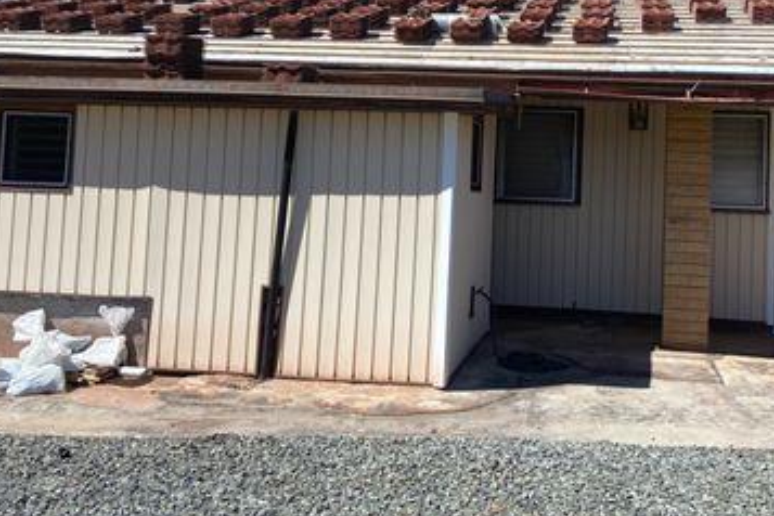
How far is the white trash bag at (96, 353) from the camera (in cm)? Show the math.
Opposite edges: (72, 355), (127, 353)
Physical span ≈ 41.6 cm
Span in the image = sqrt((127 - 72)^2 + (355 - 353)^2) = 55 px
Focal length ≈ 920 px
Distance from the camera = focal length * physical span / span in the image = 920 * 41.6 / 55 = 695.9 cm
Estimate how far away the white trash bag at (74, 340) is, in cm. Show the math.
Opposite edges: (50, 331), (92, 338)
Physical span ≈ 32.9 cm
Span in the image = sqrt((92 - 50)^2 + (338 - 331)^2) = 43 px
Distance from the camera = focal length * physical span / span in the image = 920 * 32.9 / 43 = 703.9 cm
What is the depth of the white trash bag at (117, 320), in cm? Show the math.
Opposite edges: (98, 312), (135, 312)
Physical span ≈ 28.9 cm
Span in the image = 135 - 98 = 37 px
Distance from the camera = focal length * physical span / span in the image = 920 * 28.9 / 37 = 718.6 cm
